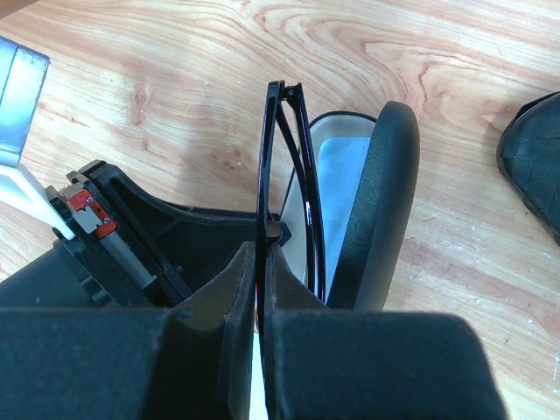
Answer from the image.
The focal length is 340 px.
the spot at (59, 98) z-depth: 0.289 m
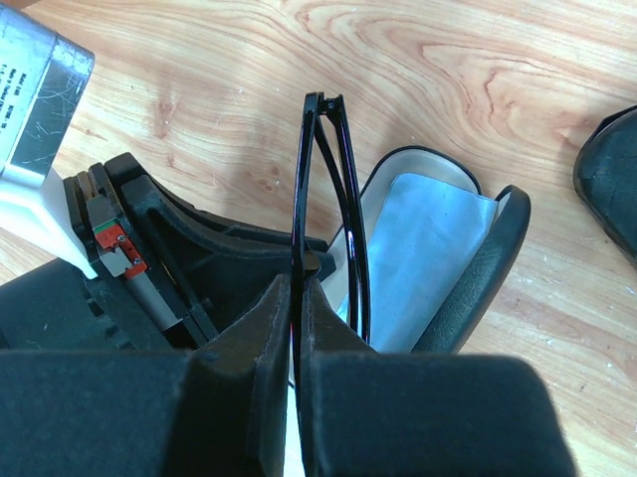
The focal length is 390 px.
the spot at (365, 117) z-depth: 0.224 m
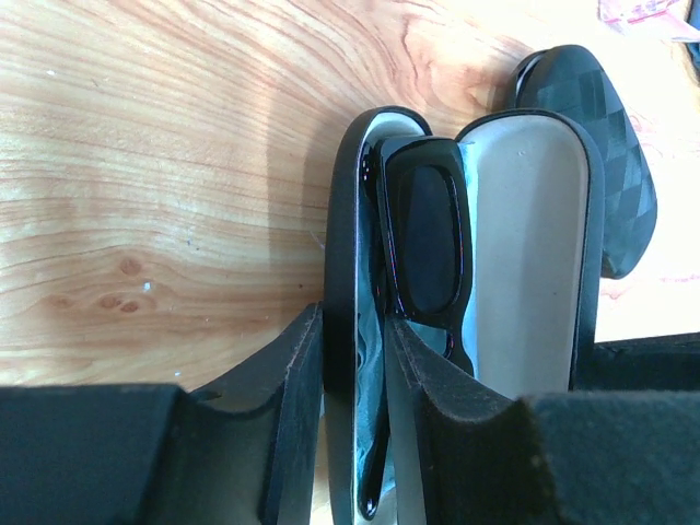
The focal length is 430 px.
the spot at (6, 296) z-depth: 0.101 m
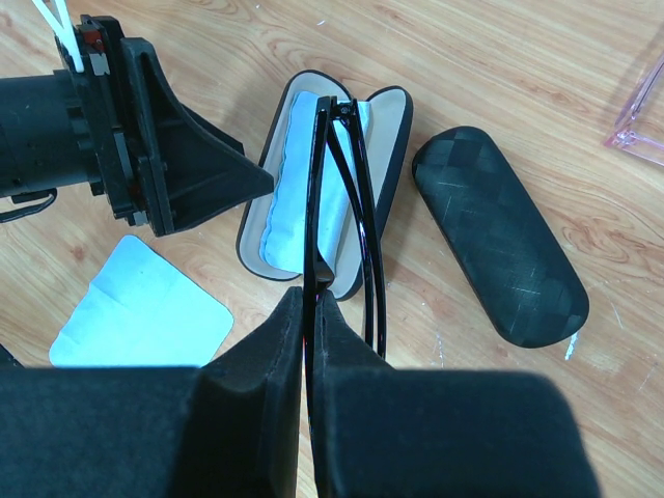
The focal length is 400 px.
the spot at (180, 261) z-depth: 0.350 m
